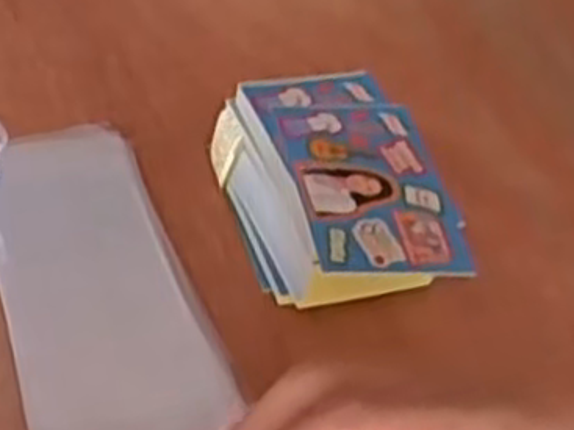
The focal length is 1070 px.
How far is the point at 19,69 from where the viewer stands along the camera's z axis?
0.554 m

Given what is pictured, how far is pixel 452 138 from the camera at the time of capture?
57.6 centimetres

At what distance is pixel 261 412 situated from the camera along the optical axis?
25.9cm

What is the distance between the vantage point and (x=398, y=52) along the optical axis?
2.033ft

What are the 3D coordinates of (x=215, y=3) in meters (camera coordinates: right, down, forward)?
(-0.042, -0.124, 0.630)

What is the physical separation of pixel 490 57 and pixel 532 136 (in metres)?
0.067

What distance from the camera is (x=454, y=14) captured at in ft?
2.160

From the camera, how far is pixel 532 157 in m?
0.576

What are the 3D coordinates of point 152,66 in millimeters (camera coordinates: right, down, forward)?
(-72, -80, 578)

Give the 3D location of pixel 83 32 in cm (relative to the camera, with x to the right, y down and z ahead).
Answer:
(-11.3, -10.2, 59.0)

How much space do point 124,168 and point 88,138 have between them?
0.025 metres

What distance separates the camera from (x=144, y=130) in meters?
0.537

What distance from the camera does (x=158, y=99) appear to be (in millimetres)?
558

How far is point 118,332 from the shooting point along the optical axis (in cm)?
44.2

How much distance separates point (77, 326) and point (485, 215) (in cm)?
20.8
